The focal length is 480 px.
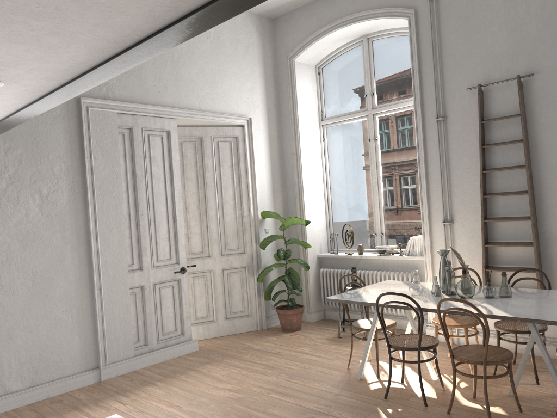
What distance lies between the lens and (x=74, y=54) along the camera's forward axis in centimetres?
234

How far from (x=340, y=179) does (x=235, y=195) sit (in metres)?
1.59

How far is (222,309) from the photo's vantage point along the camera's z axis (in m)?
6.44

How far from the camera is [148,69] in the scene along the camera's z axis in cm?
556

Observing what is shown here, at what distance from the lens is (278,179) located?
7034 millimetres

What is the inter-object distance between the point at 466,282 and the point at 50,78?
3.43m

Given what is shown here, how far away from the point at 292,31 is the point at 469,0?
8.33 ft

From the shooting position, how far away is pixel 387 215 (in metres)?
6.52

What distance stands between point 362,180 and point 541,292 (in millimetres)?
3069

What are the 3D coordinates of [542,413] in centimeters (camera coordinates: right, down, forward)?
(195, 148, 357)

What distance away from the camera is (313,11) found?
6568 mm

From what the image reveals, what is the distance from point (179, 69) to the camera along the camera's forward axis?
19.3ft

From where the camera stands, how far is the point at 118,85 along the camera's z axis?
17.3 ft

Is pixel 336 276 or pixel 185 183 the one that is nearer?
pixel 185 183

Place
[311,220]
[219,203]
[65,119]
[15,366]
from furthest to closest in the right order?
[311,220], [219,203], [65,119], [15,366]

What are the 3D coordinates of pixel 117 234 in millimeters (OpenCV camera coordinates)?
(-1735, 234, 5206)

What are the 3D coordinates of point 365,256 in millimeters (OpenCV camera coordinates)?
(1158, 580, 6437)

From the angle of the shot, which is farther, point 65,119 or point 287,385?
point 65,119

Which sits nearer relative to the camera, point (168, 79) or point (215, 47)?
point (168, 79)

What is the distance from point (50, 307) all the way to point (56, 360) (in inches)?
20.4

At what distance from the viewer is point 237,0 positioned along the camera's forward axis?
1.84 metres

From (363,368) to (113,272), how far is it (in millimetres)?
2754

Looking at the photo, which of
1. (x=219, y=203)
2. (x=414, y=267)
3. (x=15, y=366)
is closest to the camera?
(x=15, y=366)
